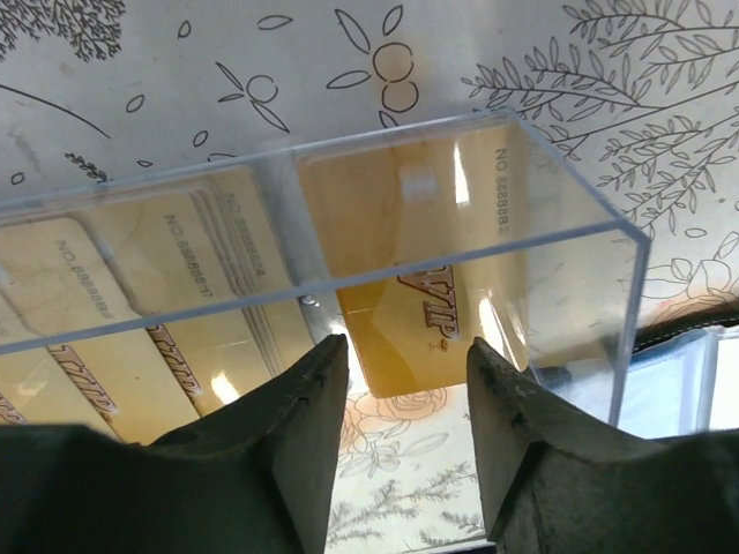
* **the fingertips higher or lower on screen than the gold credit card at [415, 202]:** lower
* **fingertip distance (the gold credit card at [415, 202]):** 2 in
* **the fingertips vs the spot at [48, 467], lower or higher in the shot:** higher
